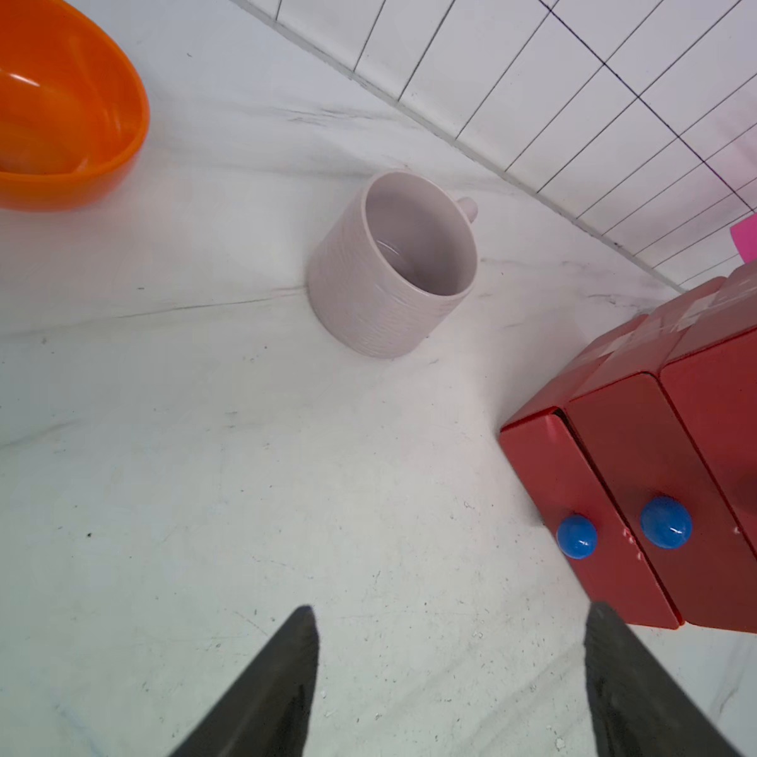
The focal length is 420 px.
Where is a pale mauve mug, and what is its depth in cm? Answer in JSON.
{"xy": [386, 293], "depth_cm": 25.8}
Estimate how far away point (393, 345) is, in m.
0.31
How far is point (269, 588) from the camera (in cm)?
24.1
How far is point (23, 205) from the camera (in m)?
0.20
